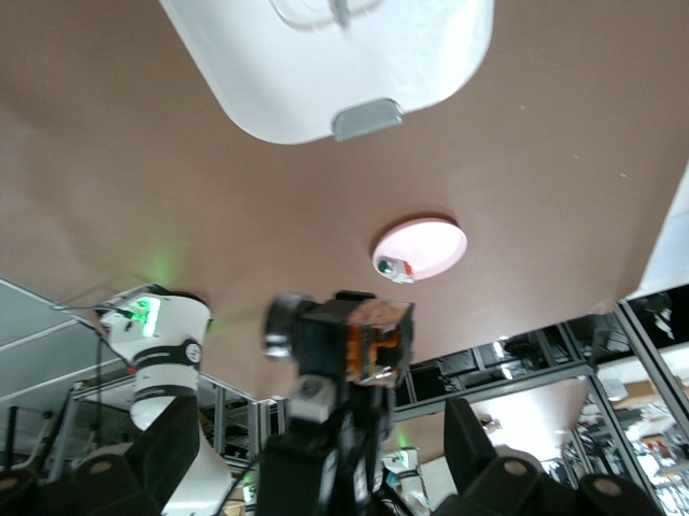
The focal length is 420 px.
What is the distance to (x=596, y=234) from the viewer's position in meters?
0.876

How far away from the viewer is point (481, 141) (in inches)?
24.61

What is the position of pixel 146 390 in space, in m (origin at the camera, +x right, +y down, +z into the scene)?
(-0.354, 0.226, 0.729)

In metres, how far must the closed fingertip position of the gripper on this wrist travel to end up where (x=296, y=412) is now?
0.121

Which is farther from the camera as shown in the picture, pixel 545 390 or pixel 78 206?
pixel 545 390

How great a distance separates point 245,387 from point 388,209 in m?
0.842

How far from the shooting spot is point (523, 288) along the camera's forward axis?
102.1 cm

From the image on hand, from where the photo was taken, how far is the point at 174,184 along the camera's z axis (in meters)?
0.611

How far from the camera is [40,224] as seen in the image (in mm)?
634

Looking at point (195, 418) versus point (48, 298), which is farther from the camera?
point (48, 298)

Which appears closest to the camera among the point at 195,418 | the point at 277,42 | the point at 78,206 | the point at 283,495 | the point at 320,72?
the point at 195,418

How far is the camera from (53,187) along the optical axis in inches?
22.99

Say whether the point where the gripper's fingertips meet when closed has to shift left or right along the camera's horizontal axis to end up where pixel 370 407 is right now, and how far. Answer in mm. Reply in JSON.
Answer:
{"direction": "right", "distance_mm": 28}

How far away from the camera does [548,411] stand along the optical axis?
2.096 meters

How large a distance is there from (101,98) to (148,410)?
50.9 centimetres

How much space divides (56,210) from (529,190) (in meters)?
0.764

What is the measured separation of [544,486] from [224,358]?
108.7 cm

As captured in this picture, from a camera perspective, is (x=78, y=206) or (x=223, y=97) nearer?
(x=223, y=97)

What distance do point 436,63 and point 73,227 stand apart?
23.57 inches

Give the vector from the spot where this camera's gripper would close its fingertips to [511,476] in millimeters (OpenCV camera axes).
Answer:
(51, -10, -63)

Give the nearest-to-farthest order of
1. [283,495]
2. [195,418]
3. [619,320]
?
[195,418] → [283,495] → [619,320]

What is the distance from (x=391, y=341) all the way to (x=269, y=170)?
0.404 meters

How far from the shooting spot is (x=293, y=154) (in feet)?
1.960

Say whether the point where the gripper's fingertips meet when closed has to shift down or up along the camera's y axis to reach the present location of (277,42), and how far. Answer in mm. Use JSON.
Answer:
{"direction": "up", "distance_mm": 231}

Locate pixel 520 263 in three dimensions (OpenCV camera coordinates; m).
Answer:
(0.385, 0.003, 0.929)

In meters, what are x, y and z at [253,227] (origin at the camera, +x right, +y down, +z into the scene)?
(-0.160, -0.060, 0.708)

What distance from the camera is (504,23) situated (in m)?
0.485
